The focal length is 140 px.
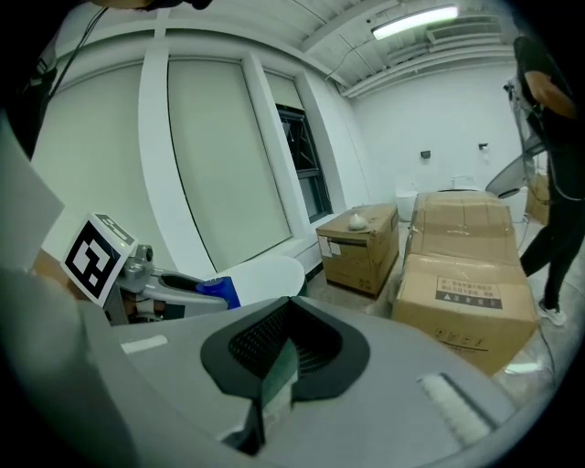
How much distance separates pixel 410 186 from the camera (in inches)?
80.13

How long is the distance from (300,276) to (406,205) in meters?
2.206

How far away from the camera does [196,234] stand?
0.744 meters

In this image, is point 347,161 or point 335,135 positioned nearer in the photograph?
point 335,135

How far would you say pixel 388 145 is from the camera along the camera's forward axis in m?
2.051

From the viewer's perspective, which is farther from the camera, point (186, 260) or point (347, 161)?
point (347, 161)

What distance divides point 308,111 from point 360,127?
1438mm

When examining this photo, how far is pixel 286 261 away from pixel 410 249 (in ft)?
2.141

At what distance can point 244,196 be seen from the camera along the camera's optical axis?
1097mm

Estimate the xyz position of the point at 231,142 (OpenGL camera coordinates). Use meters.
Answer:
(-0.502, 0.769, -0.995)

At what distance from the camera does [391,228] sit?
36.83 inches

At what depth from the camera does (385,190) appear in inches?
94.47

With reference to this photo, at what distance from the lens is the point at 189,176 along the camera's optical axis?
0.824m

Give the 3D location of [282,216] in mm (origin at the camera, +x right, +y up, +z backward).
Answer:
(-81, 165, -1339)

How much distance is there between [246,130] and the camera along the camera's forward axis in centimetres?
106.5

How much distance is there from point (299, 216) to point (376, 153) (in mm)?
2362

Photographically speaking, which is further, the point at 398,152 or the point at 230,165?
the point at 398,152
